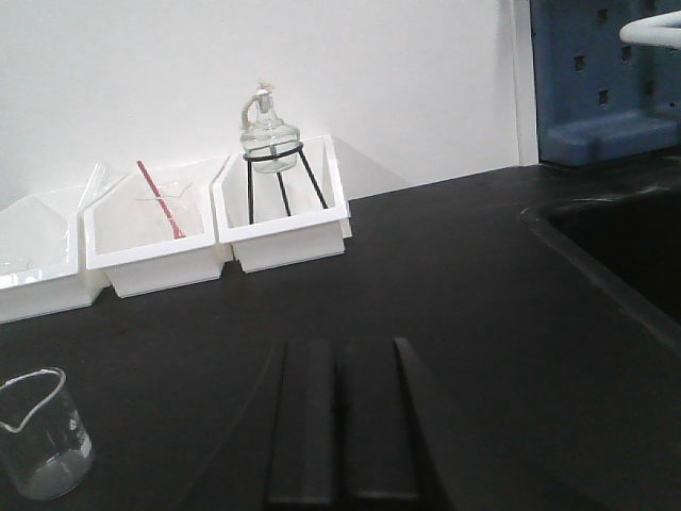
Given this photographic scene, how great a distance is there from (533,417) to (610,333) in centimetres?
10.6

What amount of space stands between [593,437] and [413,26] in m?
0.62

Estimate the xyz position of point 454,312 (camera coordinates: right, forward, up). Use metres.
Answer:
(0.103, 0.472, -0.068)

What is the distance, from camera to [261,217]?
0.73m

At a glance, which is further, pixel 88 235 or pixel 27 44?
pixel 27 44

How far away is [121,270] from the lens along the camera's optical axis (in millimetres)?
628

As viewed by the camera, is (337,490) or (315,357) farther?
(315,357)

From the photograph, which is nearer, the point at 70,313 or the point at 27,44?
the point at 70,313

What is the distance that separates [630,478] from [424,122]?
0.61 m

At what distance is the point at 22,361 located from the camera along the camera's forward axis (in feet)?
1.73

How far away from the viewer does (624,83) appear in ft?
2.51

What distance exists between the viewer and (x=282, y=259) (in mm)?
627

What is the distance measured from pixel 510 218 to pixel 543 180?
0.12 m

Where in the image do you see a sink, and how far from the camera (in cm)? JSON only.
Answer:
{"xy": [596, 281], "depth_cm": 48.5}

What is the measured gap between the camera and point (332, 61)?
0.78m

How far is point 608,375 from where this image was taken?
1.194 feet

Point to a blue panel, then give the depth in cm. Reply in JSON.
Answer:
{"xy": [596, 75], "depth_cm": 76.2}

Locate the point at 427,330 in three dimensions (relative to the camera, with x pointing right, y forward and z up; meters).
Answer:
(0.076, 0.460, -0.082)

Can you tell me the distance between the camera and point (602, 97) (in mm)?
775
